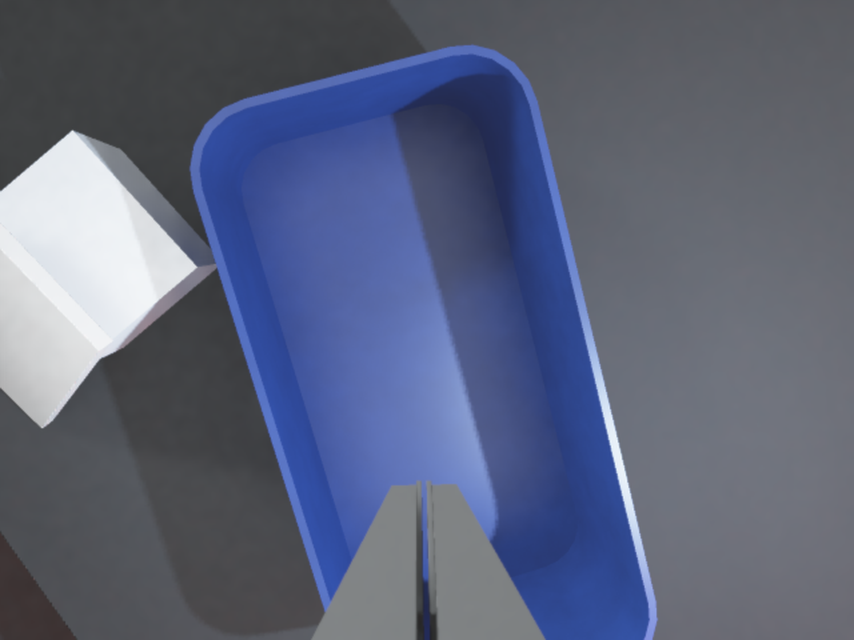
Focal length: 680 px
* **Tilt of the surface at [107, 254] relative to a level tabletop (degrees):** 0
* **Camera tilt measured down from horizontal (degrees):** 81
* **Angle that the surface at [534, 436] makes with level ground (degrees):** 0
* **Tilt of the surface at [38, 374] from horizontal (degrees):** 48
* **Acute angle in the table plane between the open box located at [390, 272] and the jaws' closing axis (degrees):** 76
